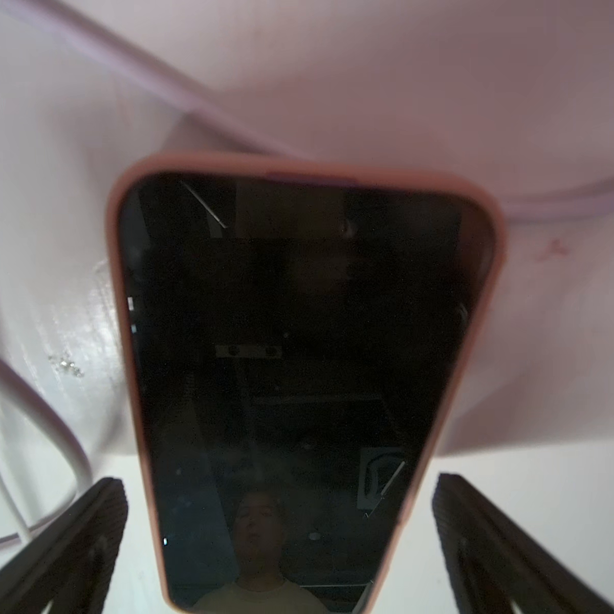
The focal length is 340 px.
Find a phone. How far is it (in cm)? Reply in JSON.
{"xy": [303, 280], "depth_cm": 7.6}
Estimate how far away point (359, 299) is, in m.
0.077
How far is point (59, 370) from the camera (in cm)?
9.6
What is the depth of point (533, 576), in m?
0.062
